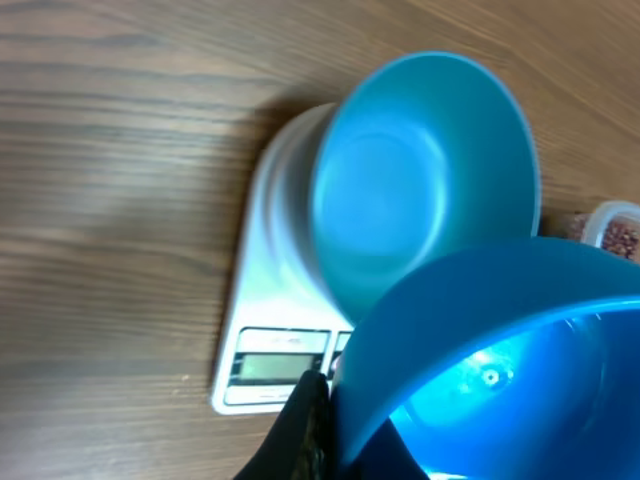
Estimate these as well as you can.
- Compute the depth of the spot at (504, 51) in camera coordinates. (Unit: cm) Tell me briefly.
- The depth of the spot at (504, 51) is 39.2 centimetres.
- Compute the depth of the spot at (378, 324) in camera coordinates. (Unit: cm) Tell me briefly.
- The depth of the spot at (378, 324) is 8.3 centimetres.
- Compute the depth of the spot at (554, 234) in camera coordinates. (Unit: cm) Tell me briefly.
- The depth of the spot at (554, 234) is 41.9 centimetres.
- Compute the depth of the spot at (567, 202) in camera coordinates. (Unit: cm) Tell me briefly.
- The depth of the spot at (567, 202) is 46.3 centimetres.
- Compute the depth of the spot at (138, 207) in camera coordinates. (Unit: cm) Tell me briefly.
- The depth of the spot at (138, 207) is 25.9 centimetres.
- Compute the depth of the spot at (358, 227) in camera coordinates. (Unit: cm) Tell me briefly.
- The depth of the spot at (358, 227) is 28.9 centimetres.
